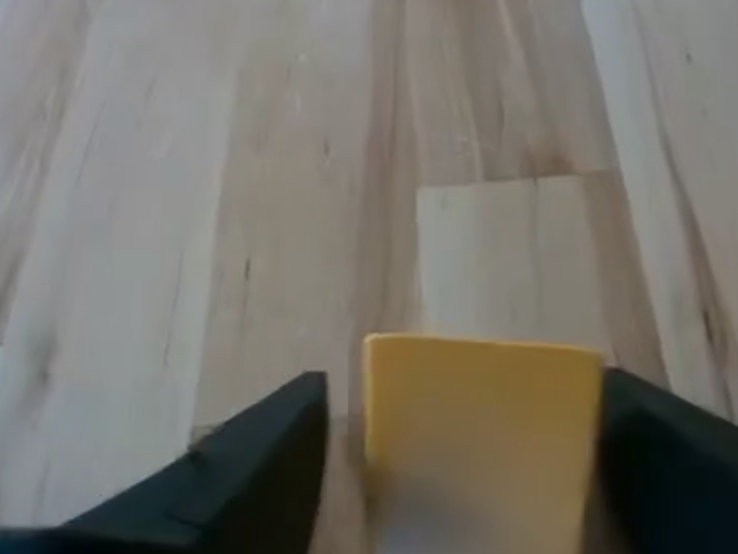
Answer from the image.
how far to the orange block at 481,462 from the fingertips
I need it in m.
0.028 m
